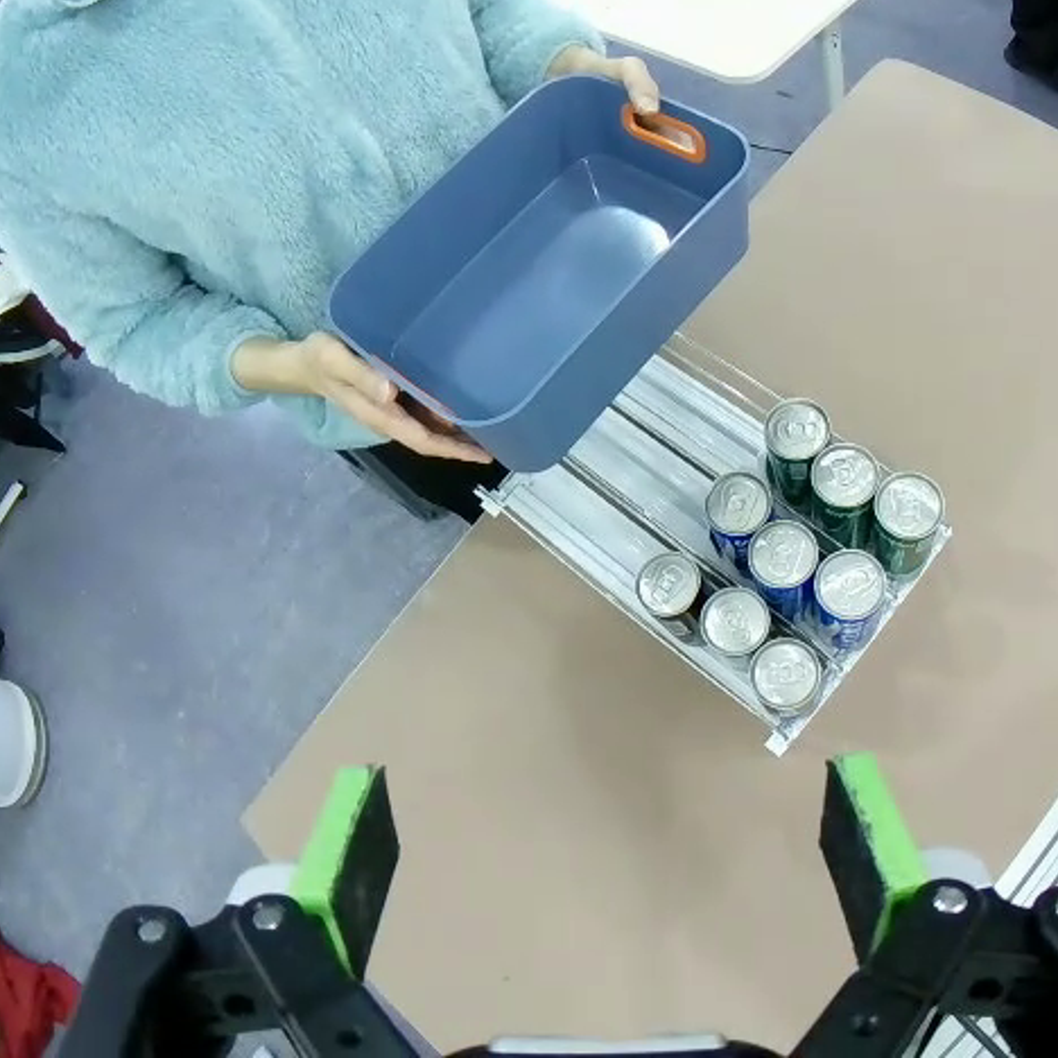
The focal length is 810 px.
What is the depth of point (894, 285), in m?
0.773
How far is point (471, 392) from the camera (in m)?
0.590
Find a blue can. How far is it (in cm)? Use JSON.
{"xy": [783, 548], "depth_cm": 57.9}
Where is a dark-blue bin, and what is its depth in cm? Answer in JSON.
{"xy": [527, 283], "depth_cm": 61.1}
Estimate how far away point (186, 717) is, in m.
1.855
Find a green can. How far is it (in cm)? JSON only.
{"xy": [909, 498], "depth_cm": 56.5}
